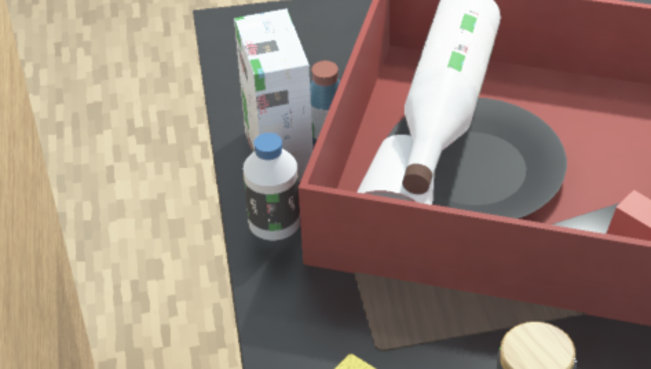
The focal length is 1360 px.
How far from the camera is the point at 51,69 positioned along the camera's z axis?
2.911 metres

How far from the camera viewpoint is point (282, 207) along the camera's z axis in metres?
1.507

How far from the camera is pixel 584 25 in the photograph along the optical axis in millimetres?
1672

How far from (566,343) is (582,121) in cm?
46.3

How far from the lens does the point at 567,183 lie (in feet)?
5.203

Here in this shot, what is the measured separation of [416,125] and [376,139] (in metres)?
0.180

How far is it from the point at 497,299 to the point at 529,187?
16.9 cm

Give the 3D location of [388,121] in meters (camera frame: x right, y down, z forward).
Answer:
(0.078, -0.077, 1.672)

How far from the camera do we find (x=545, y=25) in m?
1.688

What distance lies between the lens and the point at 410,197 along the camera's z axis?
145.1 cm

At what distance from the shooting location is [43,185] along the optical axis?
1954 mm

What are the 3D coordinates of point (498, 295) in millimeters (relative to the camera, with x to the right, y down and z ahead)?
(188, 120, 1464)

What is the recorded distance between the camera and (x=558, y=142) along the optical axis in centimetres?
160.7

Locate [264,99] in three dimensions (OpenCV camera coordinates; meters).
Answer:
(-0.067, -0.093, 1.504)

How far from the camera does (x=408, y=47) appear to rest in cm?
177.1
